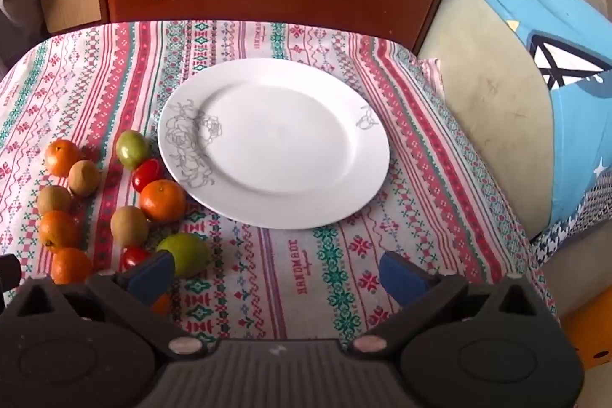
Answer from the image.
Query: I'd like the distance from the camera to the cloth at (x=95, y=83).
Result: 29.8 cm
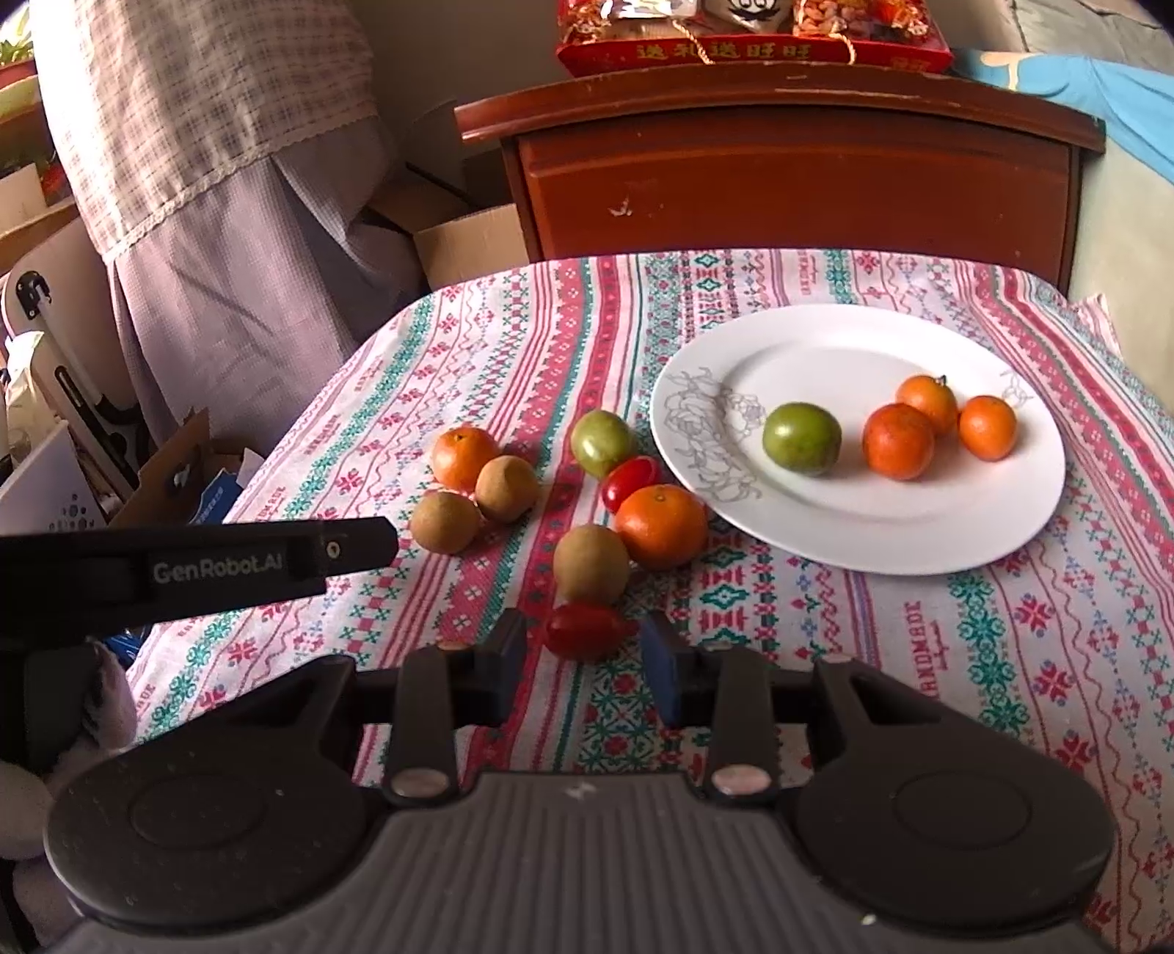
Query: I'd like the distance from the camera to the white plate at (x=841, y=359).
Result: 27.3 cm
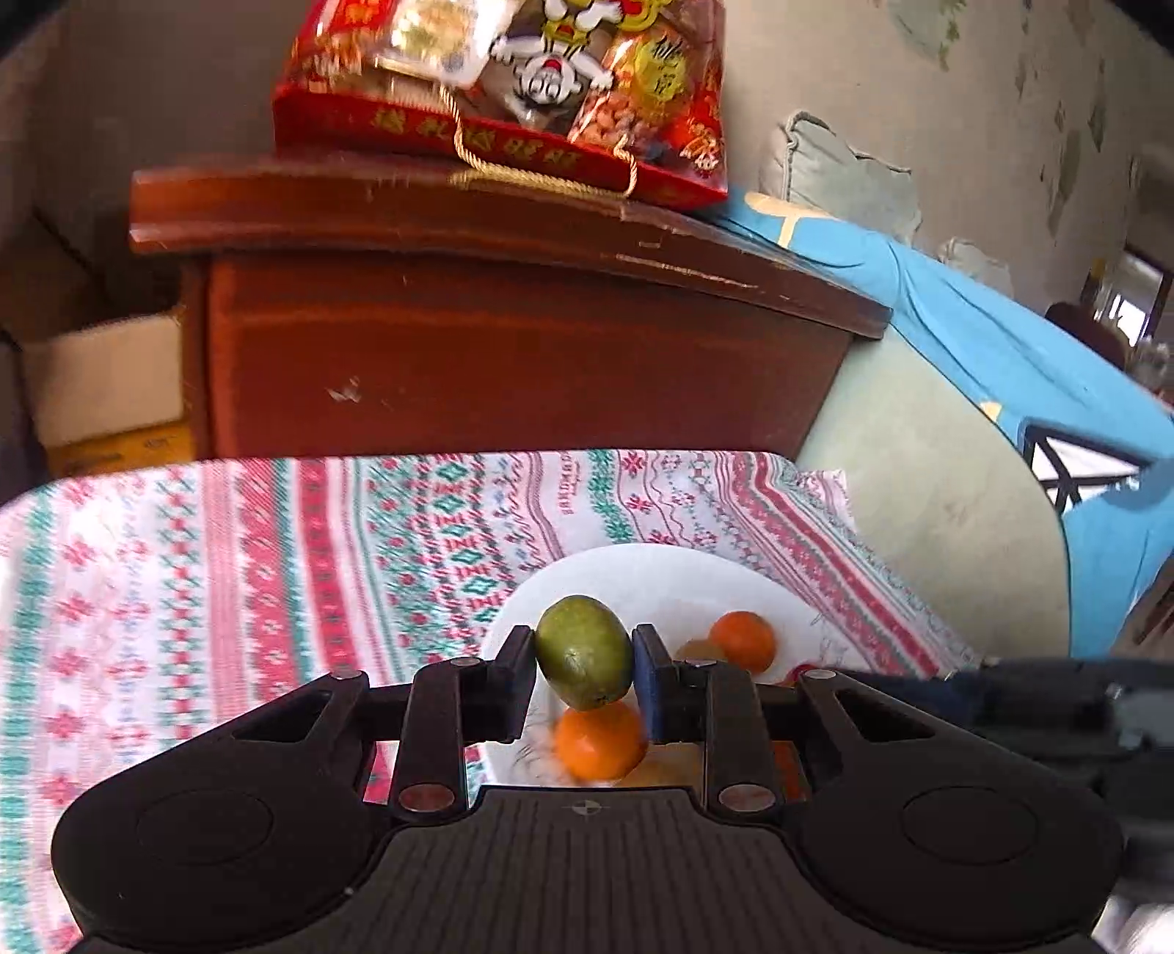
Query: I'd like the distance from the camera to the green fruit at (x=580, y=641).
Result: 14.4 cm
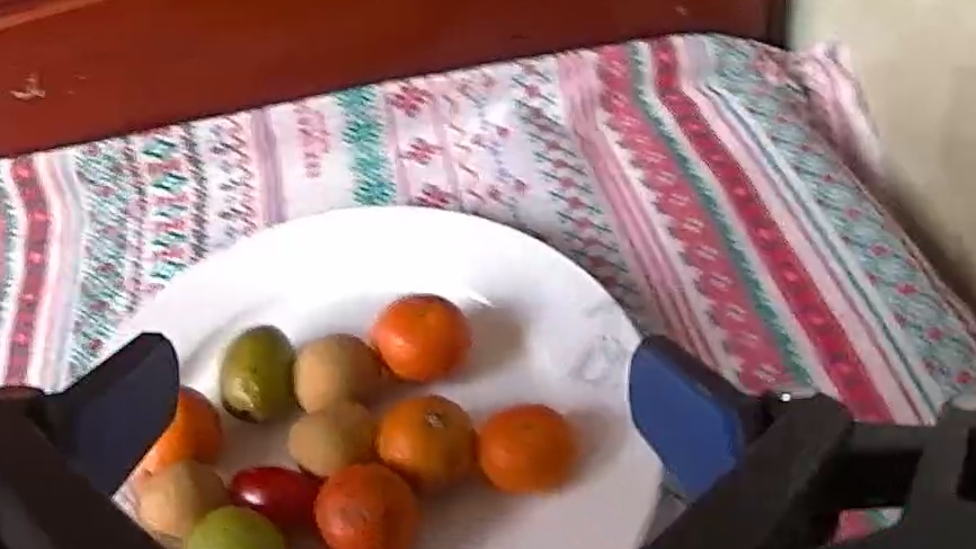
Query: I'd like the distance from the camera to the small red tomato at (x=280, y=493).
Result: 24.4 cm
